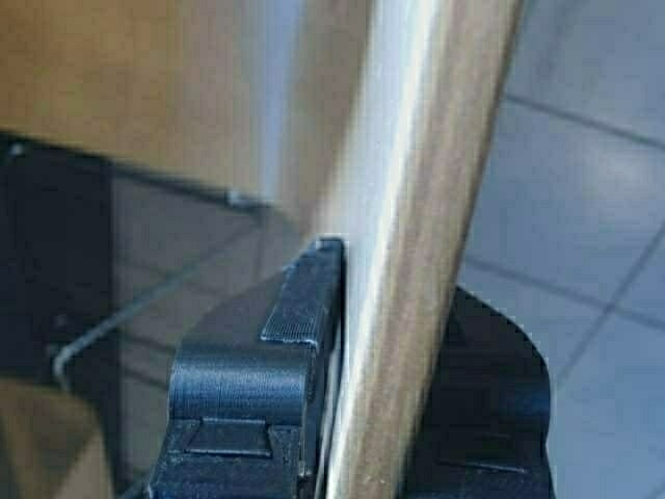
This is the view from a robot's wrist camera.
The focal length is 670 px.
What is the depth value of point [98, 210]? Spell it out.
One hundred twenty-three centimetres
Need depth of point [574, 207] from the camera. Spell it out.
One hundred two centimetres
Which is the more distant of point [73, 244] and point [579, 255]?
Point [73, 244]
Say the depth of point [84, 272]. Spell it out.
One hundred thirty-five centimetres
Tell me the distance between the camera and point [578, 457]. Spell it out.
One hundred thirty-five centimetres
depth of point [590, 192]
Spell it out.
One hundred centimetres
what is distance between point [98, 210] and point [73, 244]
Spell it out.
Twelve centimetres
